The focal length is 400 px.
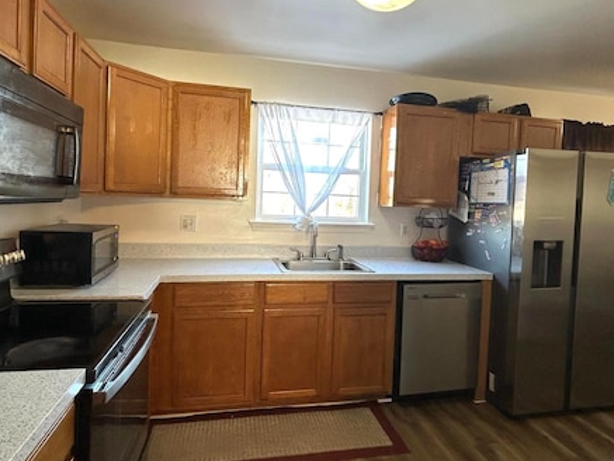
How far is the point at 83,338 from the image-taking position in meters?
1.42

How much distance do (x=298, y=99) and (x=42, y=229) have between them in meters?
1.94

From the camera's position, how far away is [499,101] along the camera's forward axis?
348 cm

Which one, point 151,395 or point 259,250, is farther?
point 259,250

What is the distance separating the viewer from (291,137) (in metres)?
3.06

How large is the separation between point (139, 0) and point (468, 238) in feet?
8.75

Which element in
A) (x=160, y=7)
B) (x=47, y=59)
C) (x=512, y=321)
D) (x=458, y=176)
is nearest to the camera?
(x=47, y=59)

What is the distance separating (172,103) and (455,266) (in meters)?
2.30

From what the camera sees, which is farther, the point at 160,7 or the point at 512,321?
the point at 512,321

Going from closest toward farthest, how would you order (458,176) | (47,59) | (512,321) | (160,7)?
(47,59) < (160,7) < (512,321) < (458,176)

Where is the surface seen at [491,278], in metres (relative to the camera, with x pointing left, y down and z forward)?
(-1.26, 0.33, 2.78)

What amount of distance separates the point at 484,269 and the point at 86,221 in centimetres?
281

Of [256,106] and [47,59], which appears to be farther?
[256,106]

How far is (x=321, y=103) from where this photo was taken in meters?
3.13

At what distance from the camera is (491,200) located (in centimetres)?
280

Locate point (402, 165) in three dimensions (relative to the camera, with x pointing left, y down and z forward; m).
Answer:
(-0.71, -0.49, 2.99)

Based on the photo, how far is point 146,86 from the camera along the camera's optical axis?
2.47 m

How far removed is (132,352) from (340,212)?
81.9 inches

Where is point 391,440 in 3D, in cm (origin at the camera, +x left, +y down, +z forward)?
(-48, 120, 236)

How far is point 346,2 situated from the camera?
208cm

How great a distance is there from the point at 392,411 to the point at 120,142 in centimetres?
240

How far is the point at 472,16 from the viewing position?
220 centimetres

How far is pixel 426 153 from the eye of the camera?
3.01 meters
